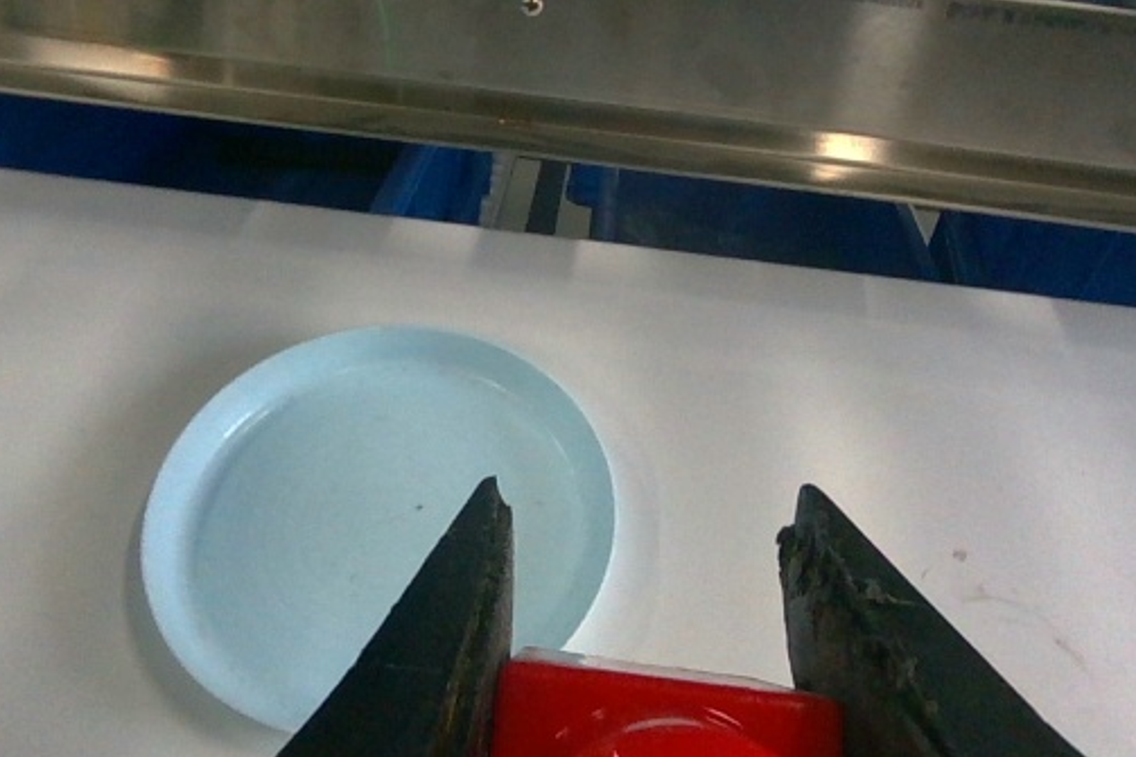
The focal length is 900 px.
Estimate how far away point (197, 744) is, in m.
0.307
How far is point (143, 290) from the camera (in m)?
0.451
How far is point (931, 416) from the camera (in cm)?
44.0
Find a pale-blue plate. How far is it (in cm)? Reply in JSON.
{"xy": [312, 484], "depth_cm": 37.7}
